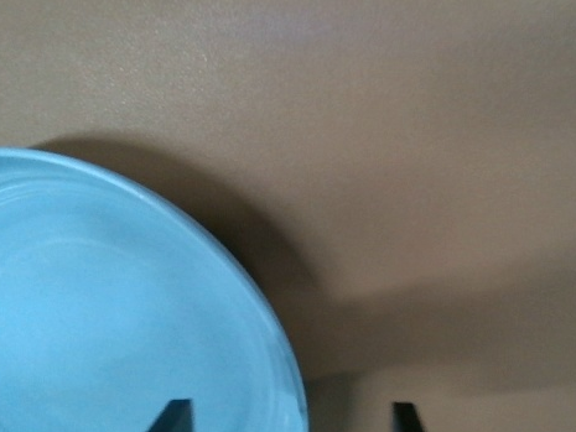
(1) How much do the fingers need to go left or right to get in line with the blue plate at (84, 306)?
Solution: 86 mm left
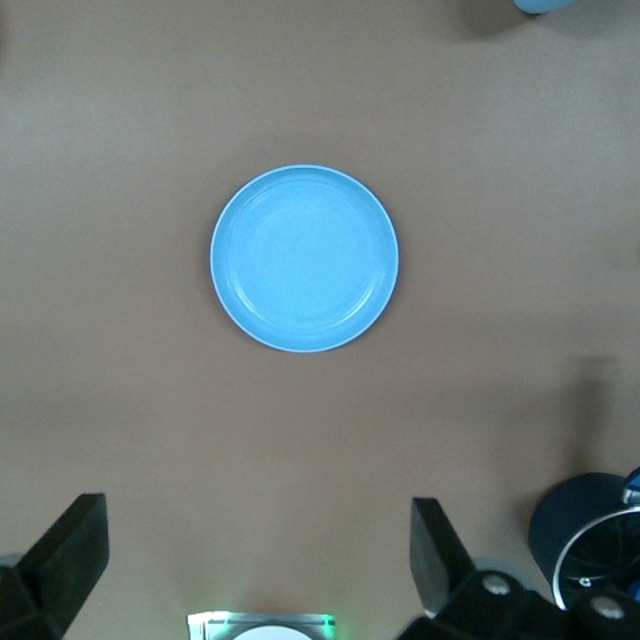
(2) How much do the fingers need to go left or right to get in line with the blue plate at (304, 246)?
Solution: 22 mm right
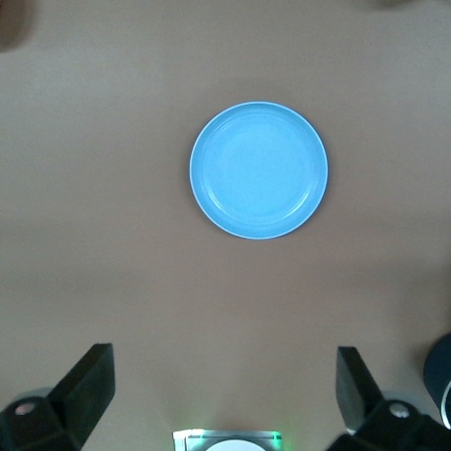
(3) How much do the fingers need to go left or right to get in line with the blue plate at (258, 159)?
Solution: 22 mm right
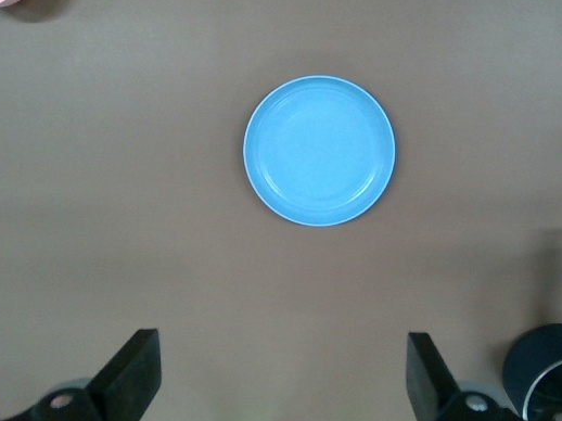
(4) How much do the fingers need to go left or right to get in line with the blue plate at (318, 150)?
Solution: 19 mm right
